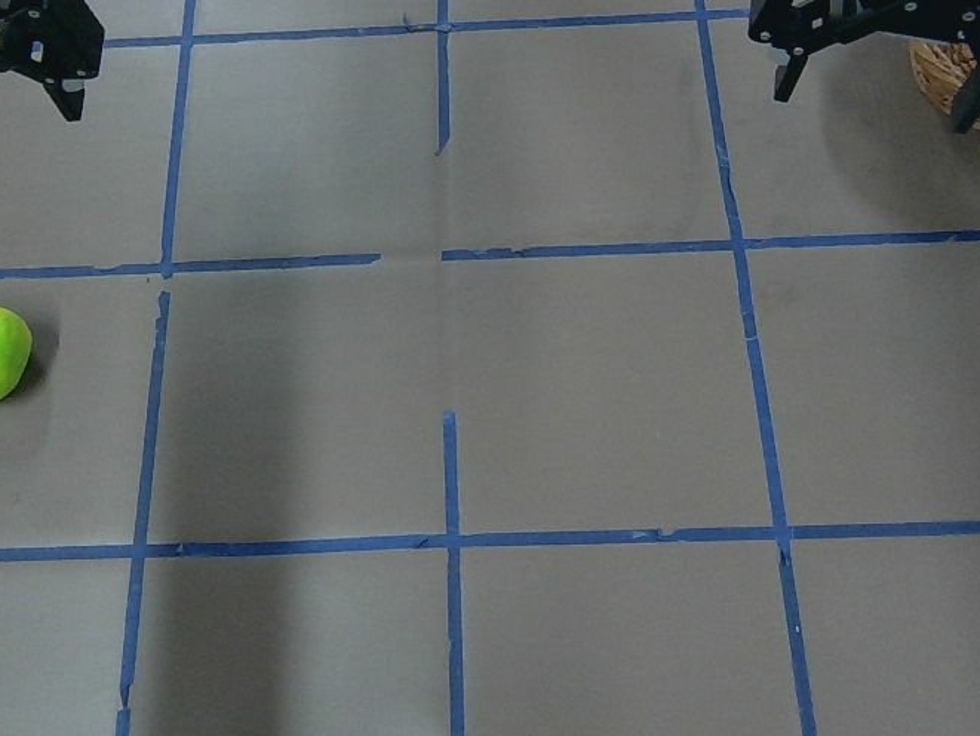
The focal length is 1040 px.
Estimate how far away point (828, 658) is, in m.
0.741
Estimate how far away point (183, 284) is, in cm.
88.9
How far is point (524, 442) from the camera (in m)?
0.812
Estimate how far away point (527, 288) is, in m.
0.866
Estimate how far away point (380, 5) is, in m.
0.996
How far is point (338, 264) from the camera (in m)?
0.883
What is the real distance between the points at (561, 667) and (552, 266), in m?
0.315
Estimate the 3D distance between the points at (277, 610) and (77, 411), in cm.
23.4
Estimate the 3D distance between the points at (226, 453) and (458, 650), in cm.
23.7
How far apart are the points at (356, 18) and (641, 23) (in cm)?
26.9
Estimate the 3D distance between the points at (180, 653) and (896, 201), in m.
0.685
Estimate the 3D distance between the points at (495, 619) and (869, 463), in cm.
31.0
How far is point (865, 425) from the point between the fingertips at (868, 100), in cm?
34.5
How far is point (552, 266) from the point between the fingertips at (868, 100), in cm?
35.6
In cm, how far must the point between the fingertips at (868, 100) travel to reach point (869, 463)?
35.7
